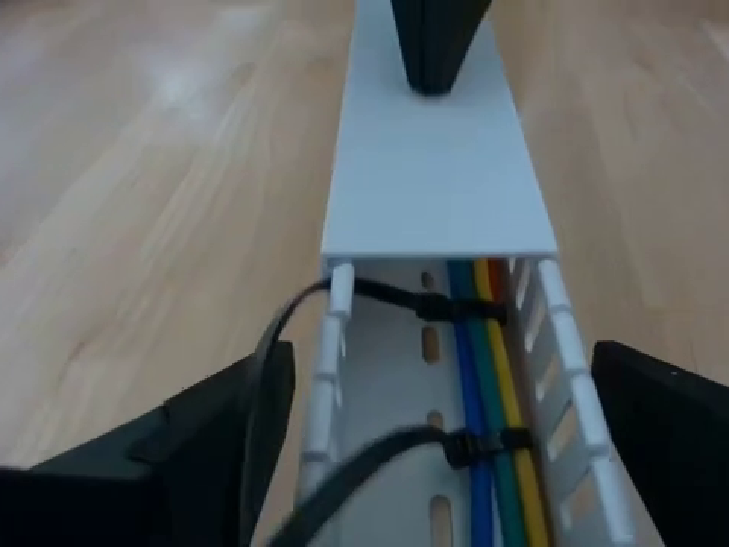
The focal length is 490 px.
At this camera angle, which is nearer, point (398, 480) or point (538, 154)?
point (398, 480)

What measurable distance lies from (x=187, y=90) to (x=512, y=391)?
0.221 metres

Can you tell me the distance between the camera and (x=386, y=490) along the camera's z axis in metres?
0.114

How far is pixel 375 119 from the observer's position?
132 millimetres

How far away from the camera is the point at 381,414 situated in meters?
0.126

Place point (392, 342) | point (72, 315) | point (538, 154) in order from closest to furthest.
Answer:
1. point (392, 342)
2. point (72, 315)
3. point (538, 154)

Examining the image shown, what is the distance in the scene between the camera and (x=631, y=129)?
8.29 inches

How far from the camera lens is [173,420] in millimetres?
72

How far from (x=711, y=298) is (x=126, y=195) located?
21.3 centimetres

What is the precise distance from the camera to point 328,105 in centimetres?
23.7

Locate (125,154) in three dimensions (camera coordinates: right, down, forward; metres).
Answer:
(-0.102, -0.051, 0.219)

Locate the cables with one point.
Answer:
(486, 397)

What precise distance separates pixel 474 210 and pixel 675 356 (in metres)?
0.079

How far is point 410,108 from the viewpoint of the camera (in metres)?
0.136

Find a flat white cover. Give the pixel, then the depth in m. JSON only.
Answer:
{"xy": [439, 167], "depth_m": 0.118}

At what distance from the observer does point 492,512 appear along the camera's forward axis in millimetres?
107

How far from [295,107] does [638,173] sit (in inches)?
6.16

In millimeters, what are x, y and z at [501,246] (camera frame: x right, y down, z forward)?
(29, -5, 100)

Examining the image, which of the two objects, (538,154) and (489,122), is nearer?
(489,122)
